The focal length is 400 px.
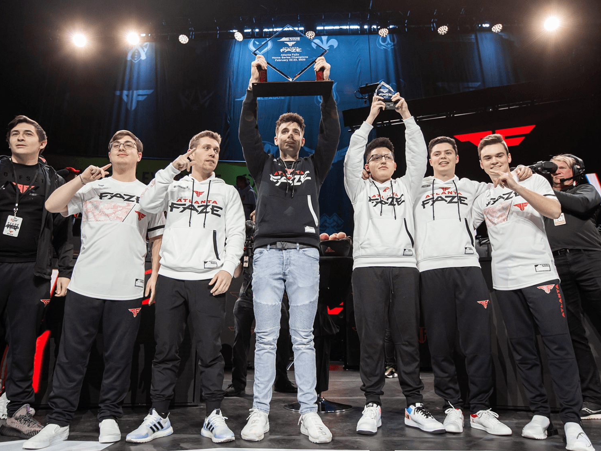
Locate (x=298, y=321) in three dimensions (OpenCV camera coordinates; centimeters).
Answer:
(-1, 56, 233)

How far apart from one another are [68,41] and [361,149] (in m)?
9.15

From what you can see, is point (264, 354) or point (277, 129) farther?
point (277, 129)

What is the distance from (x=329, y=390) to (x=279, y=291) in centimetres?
182

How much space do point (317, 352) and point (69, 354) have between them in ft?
5.75

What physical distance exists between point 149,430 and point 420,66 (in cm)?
898

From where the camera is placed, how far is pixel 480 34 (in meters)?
8.95

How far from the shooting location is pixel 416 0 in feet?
27.3

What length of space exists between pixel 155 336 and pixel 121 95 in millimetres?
8496

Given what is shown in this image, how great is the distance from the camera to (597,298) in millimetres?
2792

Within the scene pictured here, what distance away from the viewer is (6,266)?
7.95 ft

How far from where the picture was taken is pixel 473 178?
303 inches

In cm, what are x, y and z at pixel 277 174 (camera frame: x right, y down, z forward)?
(-15, -34, 259)

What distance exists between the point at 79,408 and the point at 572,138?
8510 millimetres

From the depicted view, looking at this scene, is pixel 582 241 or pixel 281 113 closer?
pixel 582 241

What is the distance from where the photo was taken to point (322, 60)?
8.41ft

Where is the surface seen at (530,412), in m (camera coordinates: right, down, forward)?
(1.65, 1.35, 2.91)

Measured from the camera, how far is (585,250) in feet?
9.36

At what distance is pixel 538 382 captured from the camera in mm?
2435

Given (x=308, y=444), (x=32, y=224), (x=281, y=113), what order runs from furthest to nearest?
(x=281, y=113) > (x=32, y=224) > (x=308, y=444)

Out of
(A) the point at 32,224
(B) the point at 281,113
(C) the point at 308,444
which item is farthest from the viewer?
(B) the point at 281,113

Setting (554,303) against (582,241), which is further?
(582,241)

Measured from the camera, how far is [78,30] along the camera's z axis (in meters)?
8.74
